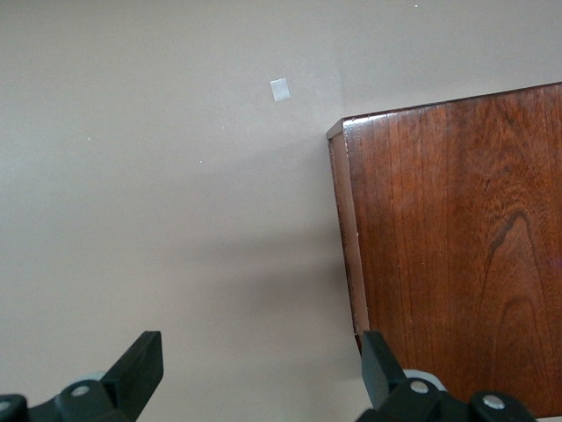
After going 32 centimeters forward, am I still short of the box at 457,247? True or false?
false
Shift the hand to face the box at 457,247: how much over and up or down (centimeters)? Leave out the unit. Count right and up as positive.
(+18.0, +1.5)
